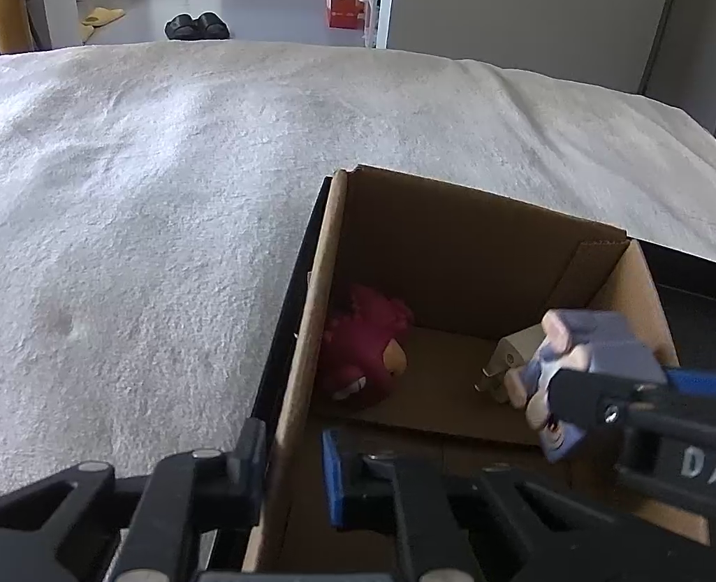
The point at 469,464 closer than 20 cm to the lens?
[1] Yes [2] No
2
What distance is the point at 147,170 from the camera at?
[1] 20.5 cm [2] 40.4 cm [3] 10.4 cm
2
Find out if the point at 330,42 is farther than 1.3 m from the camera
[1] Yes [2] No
1
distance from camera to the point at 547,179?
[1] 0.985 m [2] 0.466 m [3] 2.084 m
2
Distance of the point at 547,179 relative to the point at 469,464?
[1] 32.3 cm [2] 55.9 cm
1
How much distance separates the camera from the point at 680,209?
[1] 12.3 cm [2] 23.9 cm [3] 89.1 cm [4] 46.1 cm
4
